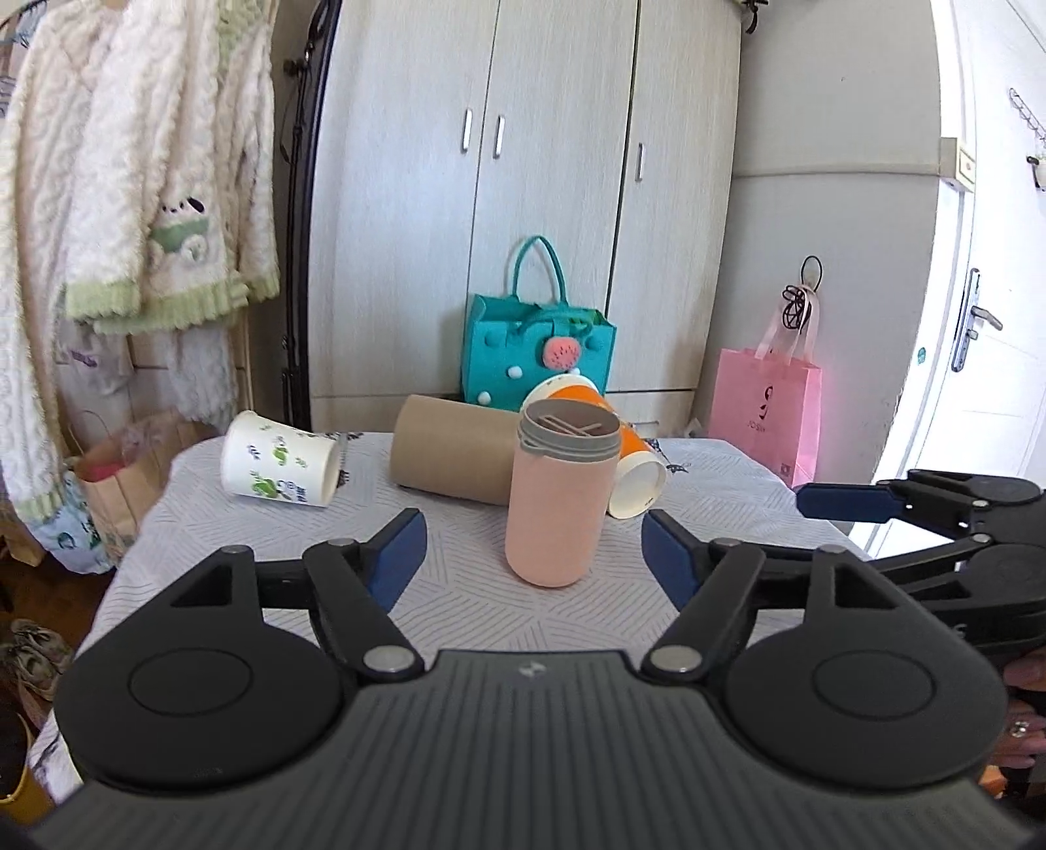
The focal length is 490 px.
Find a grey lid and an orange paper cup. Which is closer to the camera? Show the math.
Grey lid: pixel (564, 429), depth ≈ 27.7 cm
Orange paper cup: pixel (641, 476), depth ≈ 37.7 cm
Depths: 27.7 < 37.7
Closer: grey lid
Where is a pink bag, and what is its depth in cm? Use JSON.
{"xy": [768, 393], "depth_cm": 100.5}
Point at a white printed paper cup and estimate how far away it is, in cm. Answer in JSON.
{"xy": [278, 461], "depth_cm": 31.2}
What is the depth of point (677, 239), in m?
1.17
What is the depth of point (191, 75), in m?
0.45
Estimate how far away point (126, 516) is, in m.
0.70
